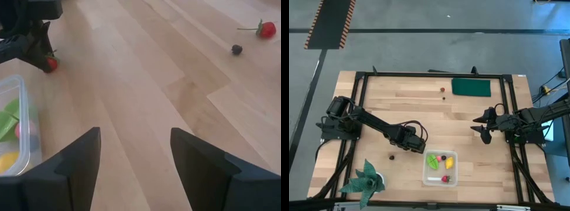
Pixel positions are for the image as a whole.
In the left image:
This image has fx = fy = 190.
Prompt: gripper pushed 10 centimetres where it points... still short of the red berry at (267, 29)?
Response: Yep.

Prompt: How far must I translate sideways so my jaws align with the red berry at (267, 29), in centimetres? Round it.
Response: 22 centimetres to the right.

